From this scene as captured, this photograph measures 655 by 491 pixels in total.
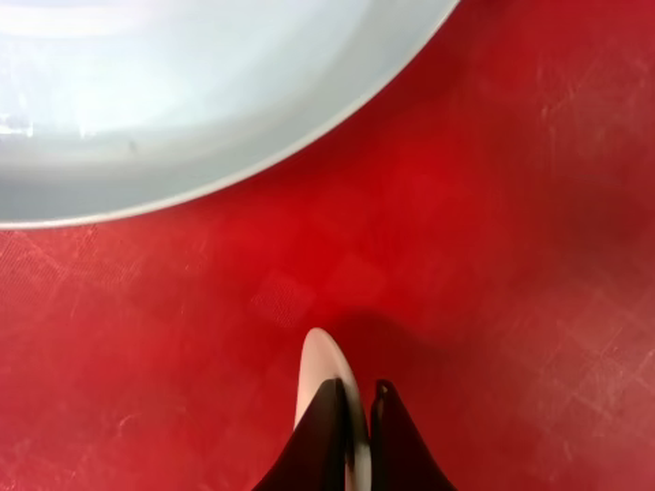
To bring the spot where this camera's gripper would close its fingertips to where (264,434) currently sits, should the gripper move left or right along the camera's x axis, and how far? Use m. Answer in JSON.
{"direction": "left", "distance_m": 0.022}

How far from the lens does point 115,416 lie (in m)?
0.11

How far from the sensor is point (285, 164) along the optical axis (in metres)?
0.10

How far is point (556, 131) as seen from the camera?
10.3cm

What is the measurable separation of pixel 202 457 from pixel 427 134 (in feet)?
0.31

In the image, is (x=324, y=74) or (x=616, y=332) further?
(x=616, y=332)

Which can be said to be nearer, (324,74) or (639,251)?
(324,74)

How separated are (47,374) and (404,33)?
0.347ft

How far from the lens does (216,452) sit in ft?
0.36

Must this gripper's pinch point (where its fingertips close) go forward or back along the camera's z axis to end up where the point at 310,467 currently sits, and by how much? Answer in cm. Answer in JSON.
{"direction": "back", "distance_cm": 3.5}

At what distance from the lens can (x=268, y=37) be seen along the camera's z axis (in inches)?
3.59

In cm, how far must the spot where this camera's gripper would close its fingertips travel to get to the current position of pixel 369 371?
1.5

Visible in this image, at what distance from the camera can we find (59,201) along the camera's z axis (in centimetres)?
8.3

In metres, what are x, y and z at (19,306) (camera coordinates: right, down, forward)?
(-0.067, 0.013, 0.101)

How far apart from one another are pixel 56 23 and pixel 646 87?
132 mm

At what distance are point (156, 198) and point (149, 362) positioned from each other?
45 millimetres

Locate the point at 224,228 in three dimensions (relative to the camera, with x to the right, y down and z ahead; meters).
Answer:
(-0.023, -0.004, 0.101)

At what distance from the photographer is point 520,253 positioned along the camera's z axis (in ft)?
0.35

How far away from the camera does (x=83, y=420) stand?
0.350 feet

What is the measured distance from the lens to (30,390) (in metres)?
0.10

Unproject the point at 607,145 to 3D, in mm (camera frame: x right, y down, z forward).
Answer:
(70, -25, 105)

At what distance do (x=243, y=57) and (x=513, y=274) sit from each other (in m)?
0.08

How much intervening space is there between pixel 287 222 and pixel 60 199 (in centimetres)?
4.3

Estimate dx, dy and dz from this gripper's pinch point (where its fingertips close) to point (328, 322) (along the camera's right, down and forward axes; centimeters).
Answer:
(-0.6, -1.6, 1.1)
